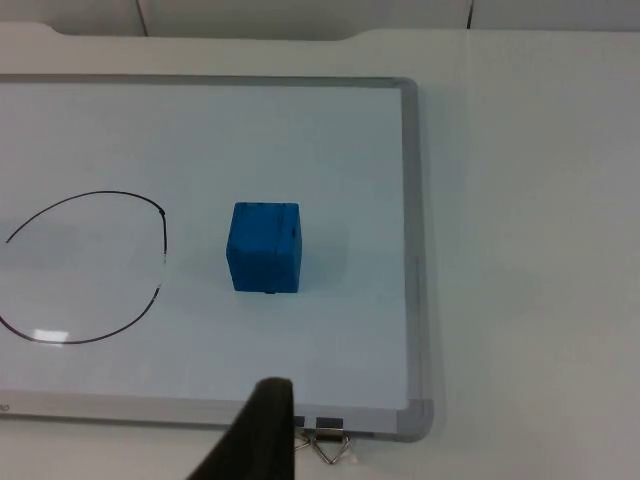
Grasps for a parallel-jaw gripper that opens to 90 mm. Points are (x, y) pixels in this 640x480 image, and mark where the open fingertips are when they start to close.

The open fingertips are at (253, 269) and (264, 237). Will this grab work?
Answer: No

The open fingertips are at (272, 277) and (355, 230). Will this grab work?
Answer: No

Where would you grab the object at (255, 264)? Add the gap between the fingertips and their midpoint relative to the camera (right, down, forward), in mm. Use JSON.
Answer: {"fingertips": [[221, 251], [313, 253]], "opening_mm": 71, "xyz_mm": [-40, -4, 466]}

